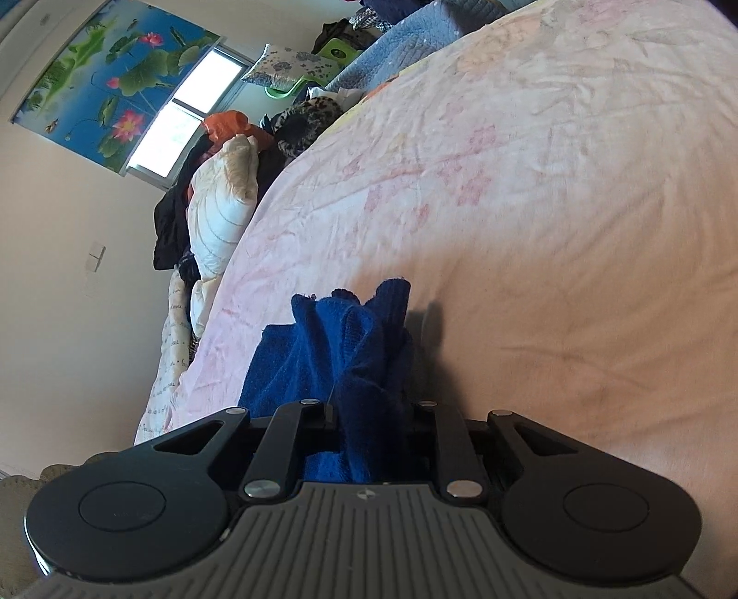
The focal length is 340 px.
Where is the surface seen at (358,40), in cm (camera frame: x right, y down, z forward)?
(-5.1, -175.8, 174.7)

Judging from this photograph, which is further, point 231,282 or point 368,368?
point 231,282

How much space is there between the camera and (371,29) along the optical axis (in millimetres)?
1711

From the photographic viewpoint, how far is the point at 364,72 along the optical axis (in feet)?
2.02

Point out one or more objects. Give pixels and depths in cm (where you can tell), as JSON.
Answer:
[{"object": "sheet", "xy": [553, 207], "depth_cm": 13.1}, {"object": "window", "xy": [184, 115]}]

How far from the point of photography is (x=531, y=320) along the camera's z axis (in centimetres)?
12.3

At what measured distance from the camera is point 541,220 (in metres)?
0.13

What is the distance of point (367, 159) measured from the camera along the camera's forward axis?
0.31 metres

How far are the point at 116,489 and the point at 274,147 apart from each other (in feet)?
2.61

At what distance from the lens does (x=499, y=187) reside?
0.535 feet

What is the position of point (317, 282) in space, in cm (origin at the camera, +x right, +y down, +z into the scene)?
(-4.2, -2.3, 29.3)

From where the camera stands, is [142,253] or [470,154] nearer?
[470,154]

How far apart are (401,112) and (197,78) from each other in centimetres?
228.7

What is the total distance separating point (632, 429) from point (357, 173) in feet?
1.01

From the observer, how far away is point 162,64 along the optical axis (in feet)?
5.05

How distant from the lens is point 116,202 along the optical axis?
1622mm

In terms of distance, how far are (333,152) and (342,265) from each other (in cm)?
23.5

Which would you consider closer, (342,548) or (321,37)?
(342,548)
